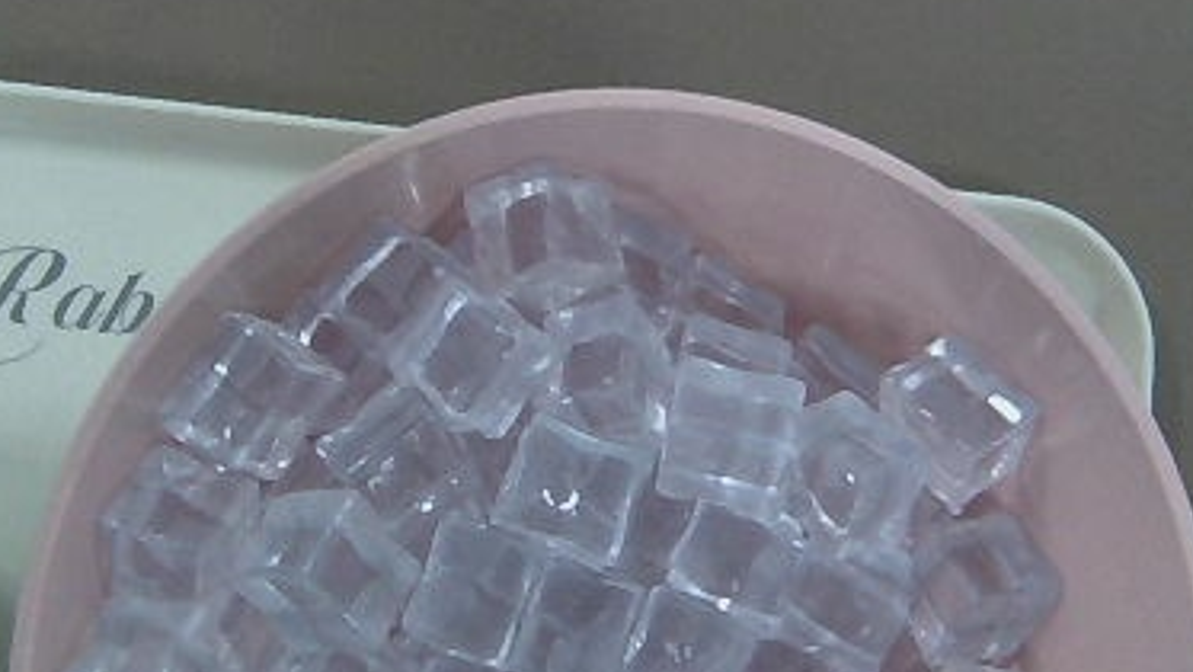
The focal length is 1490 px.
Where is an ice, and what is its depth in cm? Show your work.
Position in the image: (973, 420)
Edge pixels: (918, 359), (1005, 474)
Apparent size = sqrt((1005 - 918)^2 + (474 - 359)^2) = 144 px
True size: about 2.7 cm
Depth = focal length * true size / apparent size = 1490 * 2.7 / 144 = 27.9 cm
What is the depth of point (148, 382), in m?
0.253
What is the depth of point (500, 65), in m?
0.354
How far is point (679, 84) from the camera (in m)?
0.357
